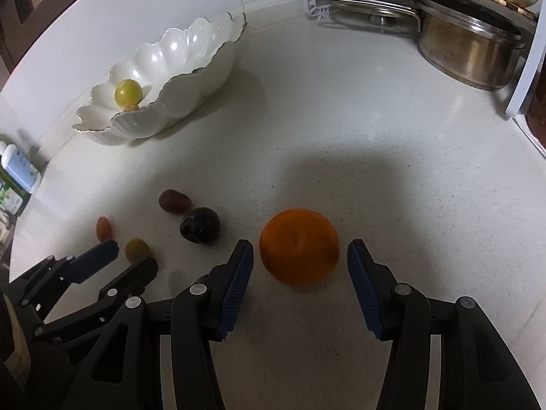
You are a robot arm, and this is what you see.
check: width of the orange < 2.5 in? (Y/N) Y
Work out how far the tabletop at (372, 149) is from the orange at (299, 246). 4 in
